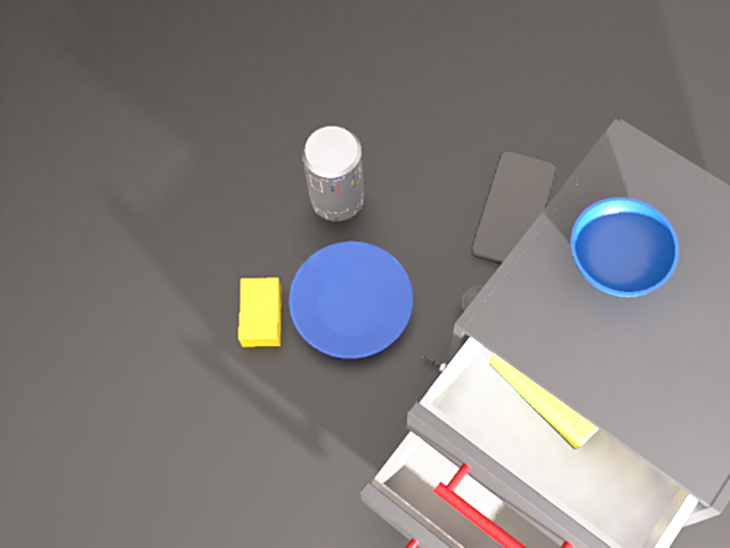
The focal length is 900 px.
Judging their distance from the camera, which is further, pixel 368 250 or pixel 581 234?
pixel 368 250

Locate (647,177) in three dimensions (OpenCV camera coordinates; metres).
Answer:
(0.259, -0.089, 0.827)

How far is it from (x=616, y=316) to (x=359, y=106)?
0.51m

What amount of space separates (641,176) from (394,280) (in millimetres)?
331

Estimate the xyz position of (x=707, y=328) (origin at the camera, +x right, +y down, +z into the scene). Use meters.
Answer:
(0.294, 0.047, 0.773)

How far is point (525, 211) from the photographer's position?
1088mm

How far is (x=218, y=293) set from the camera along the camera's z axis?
1069 millimetres

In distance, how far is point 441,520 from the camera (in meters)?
0.88

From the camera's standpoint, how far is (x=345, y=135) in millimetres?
1004

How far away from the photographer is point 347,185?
1017 millimetres

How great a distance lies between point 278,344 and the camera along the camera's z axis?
3.404 feet

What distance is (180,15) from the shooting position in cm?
121.9

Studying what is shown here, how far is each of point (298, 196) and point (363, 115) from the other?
0.458 ft

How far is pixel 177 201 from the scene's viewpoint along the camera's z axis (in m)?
1.12

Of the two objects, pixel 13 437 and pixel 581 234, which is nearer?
pixel 581 234

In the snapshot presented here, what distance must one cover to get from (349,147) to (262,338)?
0.770 feet

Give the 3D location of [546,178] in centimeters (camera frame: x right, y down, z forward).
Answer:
(22.3, -11.7, 110.4)

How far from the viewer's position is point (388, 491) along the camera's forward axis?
2.733 ft

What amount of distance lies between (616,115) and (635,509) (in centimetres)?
54.2

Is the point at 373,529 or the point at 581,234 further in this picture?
the point at 373,529

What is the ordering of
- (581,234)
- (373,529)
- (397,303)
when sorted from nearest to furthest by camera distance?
1. (581,234)
2. (373,529)
3. (397,303)

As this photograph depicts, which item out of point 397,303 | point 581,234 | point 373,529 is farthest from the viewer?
point 397,303

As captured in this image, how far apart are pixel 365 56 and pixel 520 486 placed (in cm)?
65.5
